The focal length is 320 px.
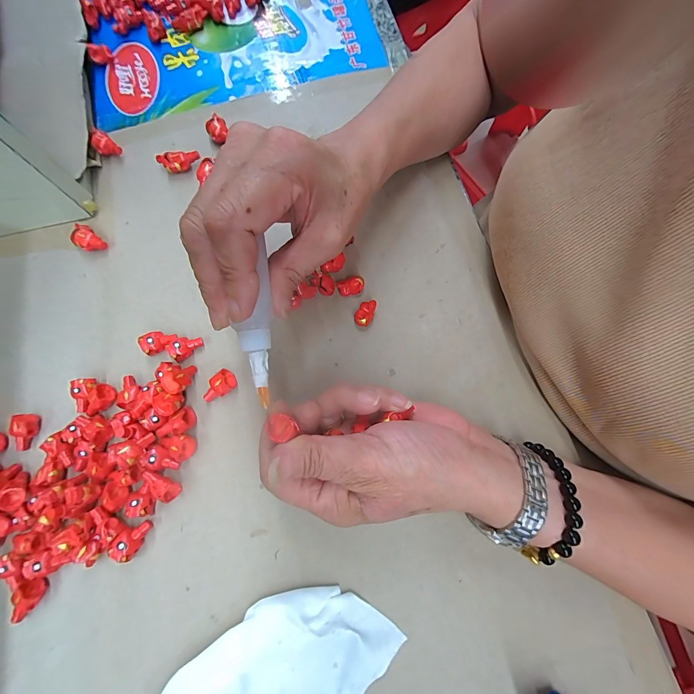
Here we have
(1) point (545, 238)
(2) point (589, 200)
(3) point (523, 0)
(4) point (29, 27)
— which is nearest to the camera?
(2) point (589, 200)

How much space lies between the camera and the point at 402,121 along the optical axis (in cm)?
21.9

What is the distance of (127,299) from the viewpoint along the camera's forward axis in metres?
0.268

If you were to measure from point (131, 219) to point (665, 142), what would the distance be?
1.191ft

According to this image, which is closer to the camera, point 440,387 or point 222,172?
point 222,172

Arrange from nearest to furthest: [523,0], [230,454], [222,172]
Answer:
[222,172] → [230,454] → [523,0]

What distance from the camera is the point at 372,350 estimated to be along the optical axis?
0.826ft

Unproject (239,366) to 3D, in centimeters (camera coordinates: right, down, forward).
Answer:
(-8.1, 1.5, 24.5)

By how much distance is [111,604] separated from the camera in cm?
21.1

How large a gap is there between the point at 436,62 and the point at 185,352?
0.291m

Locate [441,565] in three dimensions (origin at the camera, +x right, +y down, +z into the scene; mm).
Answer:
(61, 141, 209)

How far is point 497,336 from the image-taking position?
0.255 meters

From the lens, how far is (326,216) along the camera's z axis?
0.540ft

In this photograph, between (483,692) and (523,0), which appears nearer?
(483,692)

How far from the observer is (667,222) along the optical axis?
15.3 centimetres

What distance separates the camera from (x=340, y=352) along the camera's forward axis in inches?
9.87

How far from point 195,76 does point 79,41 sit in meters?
0.119

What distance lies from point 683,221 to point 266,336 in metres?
0.204

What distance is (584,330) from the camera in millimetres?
192

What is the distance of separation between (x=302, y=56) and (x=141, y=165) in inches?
7.61

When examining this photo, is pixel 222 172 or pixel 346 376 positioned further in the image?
pixel 346 376

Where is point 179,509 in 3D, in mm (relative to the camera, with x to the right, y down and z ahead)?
(-116, 112, 225)

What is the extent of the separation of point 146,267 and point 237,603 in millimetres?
259
